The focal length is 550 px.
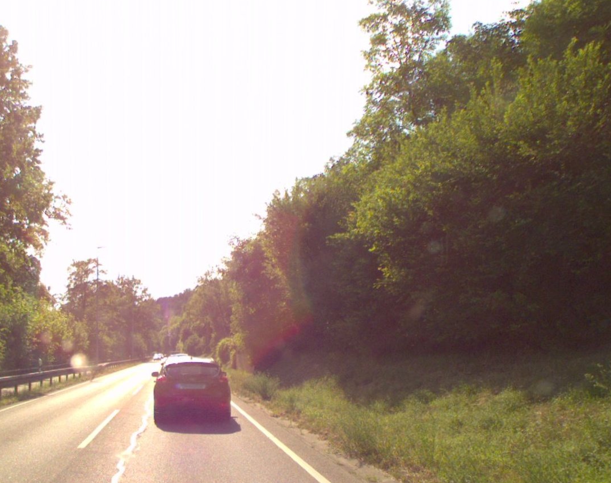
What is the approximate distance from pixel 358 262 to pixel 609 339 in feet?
22.1

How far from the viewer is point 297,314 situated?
2736 centimetres

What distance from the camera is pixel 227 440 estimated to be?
9165mm

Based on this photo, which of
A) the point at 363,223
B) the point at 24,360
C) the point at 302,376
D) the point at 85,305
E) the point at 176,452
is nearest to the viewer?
the point at 176,452

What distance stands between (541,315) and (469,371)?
2.14m

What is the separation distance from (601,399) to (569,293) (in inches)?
244

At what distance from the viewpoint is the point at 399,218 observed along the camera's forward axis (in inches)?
569

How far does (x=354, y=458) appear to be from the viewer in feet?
26.0

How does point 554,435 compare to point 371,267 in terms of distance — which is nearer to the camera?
point 554,435

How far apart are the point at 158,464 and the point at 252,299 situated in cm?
2314

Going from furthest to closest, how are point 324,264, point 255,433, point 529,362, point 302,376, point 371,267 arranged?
point 302,376 > point 324,264 > point 371,267 > point 529,362 > point 255,433

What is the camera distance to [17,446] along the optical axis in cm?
793

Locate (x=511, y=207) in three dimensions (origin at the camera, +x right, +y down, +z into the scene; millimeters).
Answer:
(3600, -503, 11726)

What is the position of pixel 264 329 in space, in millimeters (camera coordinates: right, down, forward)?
(-2251, 4547, 29293)

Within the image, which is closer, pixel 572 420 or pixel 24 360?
pixel 572 420

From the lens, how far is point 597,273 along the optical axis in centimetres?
1349

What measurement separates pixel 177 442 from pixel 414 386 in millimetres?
6043

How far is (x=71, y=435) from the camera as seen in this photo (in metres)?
9.26

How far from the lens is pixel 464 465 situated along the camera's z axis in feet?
22.5

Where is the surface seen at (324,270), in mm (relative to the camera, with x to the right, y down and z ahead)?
(502, 1018, 20024)

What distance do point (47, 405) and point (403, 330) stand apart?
11102mm

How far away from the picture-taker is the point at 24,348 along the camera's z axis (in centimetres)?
2791

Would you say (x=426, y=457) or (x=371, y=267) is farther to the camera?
(x=371, y=267)
